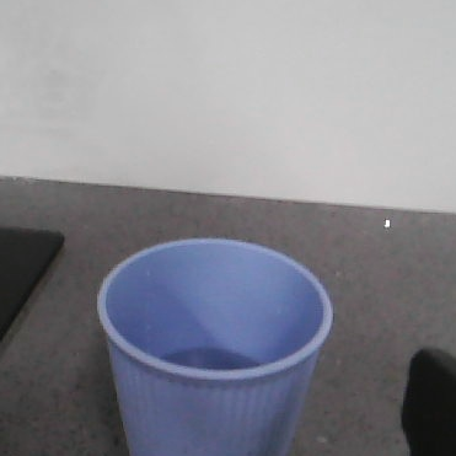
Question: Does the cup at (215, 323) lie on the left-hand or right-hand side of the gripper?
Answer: Right.

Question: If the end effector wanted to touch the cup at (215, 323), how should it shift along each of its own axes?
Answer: 0.012 m to the right / 0.059 m down / 0.133 m forward.

